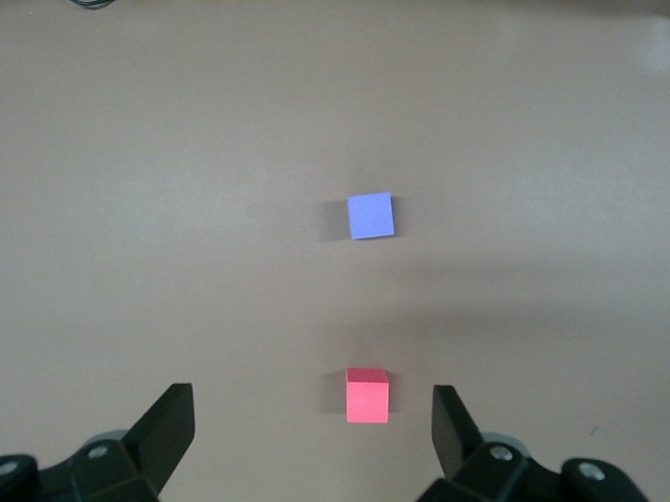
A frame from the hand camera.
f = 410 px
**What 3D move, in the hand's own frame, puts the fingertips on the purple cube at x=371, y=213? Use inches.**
2.2 in right, 3.3 in up, 16.7 in forward

